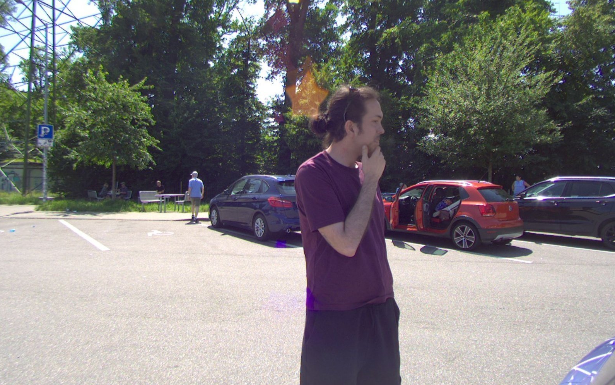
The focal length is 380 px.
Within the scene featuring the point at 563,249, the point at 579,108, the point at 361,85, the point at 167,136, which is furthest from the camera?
the point at 167,136

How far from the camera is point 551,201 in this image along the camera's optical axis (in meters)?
9.95

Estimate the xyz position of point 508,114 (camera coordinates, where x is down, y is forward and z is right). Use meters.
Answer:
(-3.04, 16.11, 8.07)

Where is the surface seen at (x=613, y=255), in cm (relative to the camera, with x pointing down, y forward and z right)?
(120, 826, 610)

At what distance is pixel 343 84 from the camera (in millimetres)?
1571

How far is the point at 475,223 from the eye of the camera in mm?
8441

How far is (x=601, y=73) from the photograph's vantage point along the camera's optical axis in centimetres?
2170

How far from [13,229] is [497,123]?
1767 centimetres

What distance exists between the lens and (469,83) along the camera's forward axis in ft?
58.7

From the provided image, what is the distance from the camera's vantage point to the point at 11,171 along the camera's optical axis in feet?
116

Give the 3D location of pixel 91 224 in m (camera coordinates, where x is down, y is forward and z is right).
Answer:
(0.97, 11.73, -6.87)

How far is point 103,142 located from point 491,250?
15.8 meters

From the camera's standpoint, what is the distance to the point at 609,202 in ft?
30.1

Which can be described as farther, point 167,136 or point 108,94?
point 167,136

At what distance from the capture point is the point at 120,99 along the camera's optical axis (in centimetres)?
1719

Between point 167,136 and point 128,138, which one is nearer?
point 128,138

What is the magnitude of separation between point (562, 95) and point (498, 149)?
31.0ft

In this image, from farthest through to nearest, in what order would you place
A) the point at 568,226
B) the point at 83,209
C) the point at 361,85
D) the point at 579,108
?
the point at 579,108
the point at 83,209
the point at 568,226
the point at 361,85

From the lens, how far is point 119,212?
1500 centimetres

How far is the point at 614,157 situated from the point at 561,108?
3496mm

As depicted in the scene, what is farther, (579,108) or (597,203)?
(579,108)

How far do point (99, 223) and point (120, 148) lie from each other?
655 cm

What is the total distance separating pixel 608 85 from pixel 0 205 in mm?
32463
